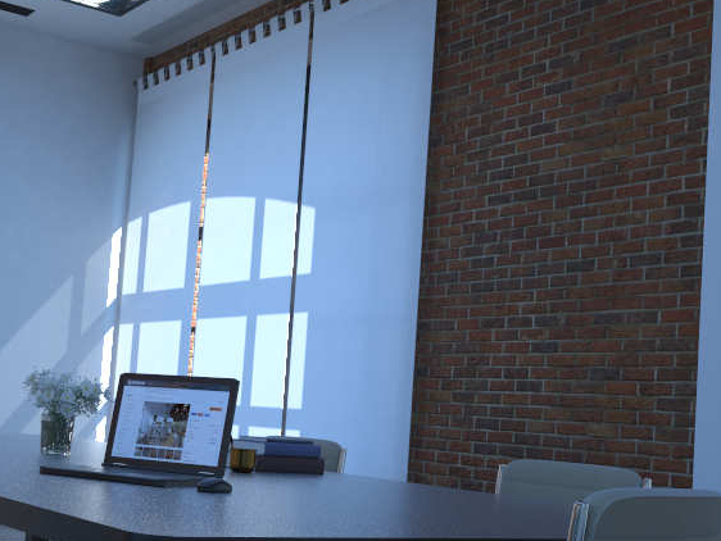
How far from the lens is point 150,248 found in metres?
9.08

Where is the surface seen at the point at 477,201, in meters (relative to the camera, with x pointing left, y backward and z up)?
(-0.63, -6.27, 0.37)

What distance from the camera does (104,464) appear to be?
120 inches

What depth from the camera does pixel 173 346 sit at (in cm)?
857

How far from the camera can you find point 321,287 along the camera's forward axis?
23.5ft

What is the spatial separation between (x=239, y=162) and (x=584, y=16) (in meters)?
3.08

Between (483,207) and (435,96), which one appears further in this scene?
(435,96)

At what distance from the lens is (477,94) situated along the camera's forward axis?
6.40 m

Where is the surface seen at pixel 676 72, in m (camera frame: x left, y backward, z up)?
(-1.42, -5.37, 0.89)

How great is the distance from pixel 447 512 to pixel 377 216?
433cm

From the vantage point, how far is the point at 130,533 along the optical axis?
1639 millimetres

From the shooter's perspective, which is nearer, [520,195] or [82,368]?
[520,195]

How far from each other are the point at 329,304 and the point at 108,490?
15.4 ft

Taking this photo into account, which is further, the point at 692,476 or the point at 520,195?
the point at 520,195

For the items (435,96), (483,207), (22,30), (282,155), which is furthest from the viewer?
(22,30)

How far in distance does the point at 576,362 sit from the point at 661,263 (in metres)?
0.64

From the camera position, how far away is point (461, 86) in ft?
21.4

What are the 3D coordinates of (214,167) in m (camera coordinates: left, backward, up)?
(1.08, -8.44, 0.77)

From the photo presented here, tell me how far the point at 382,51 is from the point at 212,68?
2.29 metres

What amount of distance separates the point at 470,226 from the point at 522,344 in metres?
0.78

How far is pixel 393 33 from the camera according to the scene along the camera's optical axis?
6.94 m

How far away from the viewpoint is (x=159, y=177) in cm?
912

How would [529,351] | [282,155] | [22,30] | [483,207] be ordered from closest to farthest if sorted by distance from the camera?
[529,351]
[483,207]
[282,155]
[22,30]
